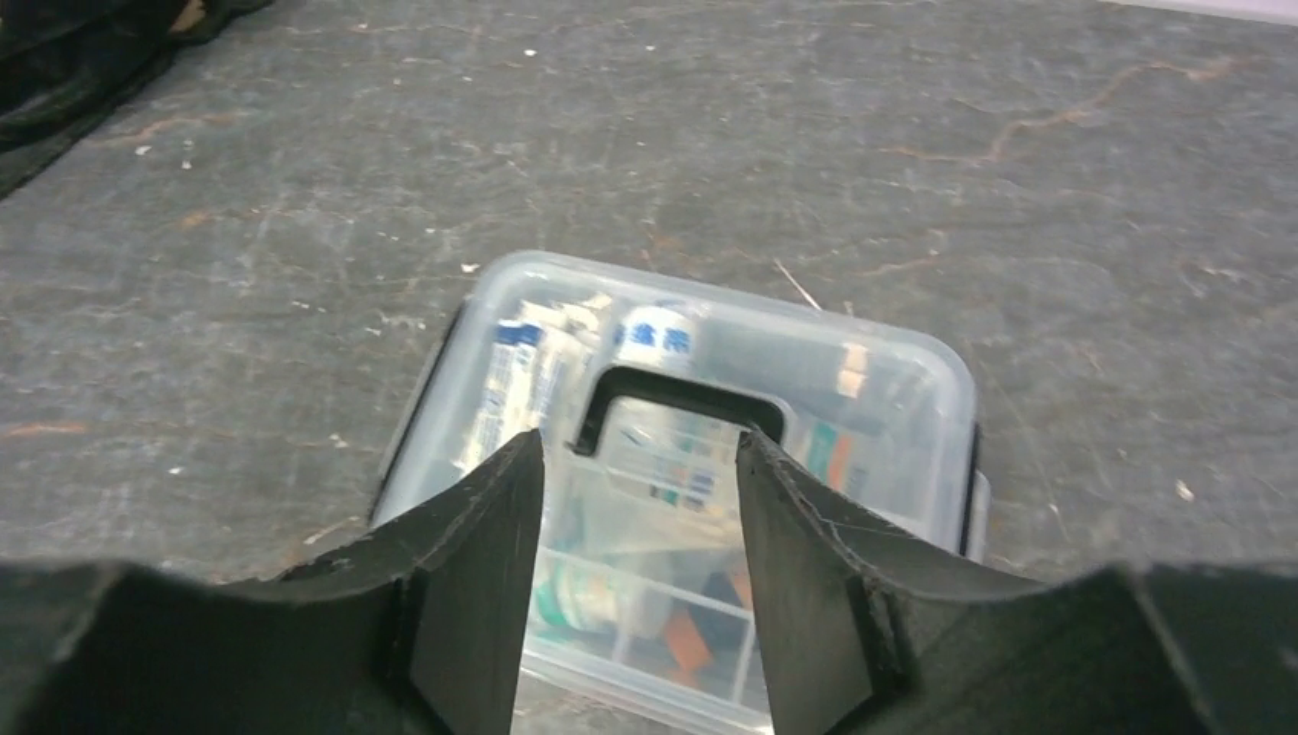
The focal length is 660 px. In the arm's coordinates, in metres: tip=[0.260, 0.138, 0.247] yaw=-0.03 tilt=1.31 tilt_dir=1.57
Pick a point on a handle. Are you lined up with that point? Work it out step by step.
Handle: at (623, 382)
Spot straight below the gripper: (668, 532)
Gap right in the picture: about -0.017 m
Gap up in the picture: about 0.060 m
Picture right, in the arm's axes = (cos(yaw), sin(yaw)) = (cos(-0.03), sin(-0.03)) = (1.000, -0.030)
Picture up, in the arm's axes = (-sin(yaw), cos(yaw)) = (0.030, 1.000)
Move = gap right * picture right + gap up * picture up = -0.017 * (1.000, -0.030) + 0.060 * (0.030, 1.000) = (-0.015, 0.061) m
Target = tip + move = (0.260, 0.138) + (-0.015, 0.061) = (0.245, 0.199) m
Distance to move = sqrt((-0.015)^2 + 0.061^2) = 0.063 m
Lined up (within 0.02 m)? 0.063 >= 0.02, so no
